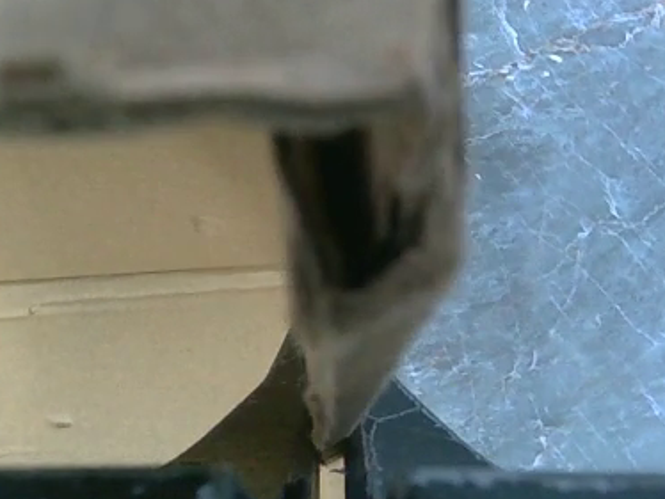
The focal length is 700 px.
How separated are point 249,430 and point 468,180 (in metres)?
0.15

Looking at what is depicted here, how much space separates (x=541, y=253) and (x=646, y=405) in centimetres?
5.5

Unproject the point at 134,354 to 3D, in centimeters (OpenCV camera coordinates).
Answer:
(-5.8, 3.1, 20.4)

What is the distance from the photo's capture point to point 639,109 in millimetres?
228

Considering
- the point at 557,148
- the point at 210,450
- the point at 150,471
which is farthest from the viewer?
the point at 557,148

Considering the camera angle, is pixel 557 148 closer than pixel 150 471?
No

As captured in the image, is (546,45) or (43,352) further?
(546,45)

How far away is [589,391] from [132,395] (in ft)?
0.44

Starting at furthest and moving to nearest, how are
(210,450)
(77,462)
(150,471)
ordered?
(77,462) → (210,450) → (150,471)

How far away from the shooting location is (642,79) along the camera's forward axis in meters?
0.23

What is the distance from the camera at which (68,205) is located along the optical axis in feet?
0.66

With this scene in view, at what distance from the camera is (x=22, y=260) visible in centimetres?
20.7

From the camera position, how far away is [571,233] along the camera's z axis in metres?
0.22

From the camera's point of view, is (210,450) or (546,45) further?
(546,45)

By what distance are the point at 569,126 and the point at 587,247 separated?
0.133 feet

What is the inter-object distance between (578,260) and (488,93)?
61 mm

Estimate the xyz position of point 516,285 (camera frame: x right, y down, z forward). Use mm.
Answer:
(56, 11, 212)

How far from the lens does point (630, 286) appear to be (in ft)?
0.70

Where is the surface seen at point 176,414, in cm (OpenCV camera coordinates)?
(-4.5, 4.8, 20.1)

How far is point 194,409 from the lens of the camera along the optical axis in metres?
0.20

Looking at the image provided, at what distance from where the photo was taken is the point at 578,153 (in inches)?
8.79

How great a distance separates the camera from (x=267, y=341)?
204 mm

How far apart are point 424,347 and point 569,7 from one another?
0.13 meters
